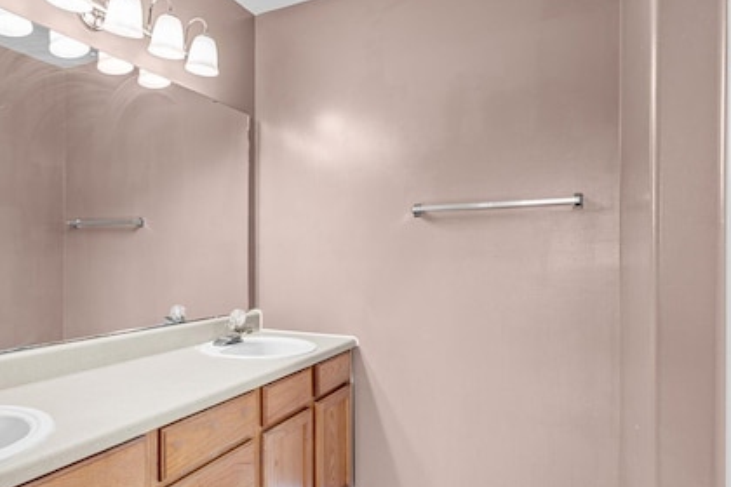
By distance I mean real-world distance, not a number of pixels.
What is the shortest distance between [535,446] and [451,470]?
358 mm

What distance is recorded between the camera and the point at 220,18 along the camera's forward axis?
226cm

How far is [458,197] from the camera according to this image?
2120 mm

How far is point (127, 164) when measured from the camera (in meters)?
1.76

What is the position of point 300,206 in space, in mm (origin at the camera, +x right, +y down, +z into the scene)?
(-339, -185, 2379)

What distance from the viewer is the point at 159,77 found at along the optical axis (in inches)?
73.8

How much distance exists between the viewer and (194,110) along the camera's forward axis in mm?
2091

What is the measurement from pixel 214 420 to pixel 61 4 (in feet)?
4.42

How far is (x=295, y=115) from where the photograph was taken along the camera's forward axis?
94.7 inches

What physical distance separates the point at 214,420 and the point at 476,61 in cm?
173

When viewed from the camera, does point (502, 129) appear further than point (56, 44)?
Yes

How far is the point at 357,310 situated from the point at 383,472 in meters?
0.74

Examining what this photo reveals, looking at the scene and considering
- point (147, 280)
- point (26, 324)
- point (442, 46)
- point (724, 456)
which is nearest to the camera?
point (724, 456)

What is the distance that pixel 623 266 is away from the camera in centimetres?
171

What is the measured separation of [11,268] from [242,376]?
79 cm

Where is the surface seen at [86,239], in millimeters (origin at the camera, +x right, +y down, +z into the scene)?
(-989, -16, 1571)

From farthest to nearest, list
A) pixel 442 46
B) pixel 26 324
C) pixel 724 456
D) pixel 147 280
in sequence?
pixel 442 46, pixel 147 280, pixel 26 324, pixel 724 456

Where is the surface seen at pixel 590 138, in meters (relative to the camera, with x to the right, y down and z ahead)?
(0.81, -0.39, 1.95)

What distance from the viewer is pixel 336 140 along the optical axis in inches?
91.5

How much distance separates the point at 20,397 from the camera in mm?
1166

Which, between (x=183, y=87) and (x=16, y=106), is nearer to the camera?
(x=16, y=106)

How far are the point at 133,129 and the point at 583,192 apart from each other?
5.70 ft

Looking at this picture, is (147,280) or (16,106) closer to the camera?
(16,106)
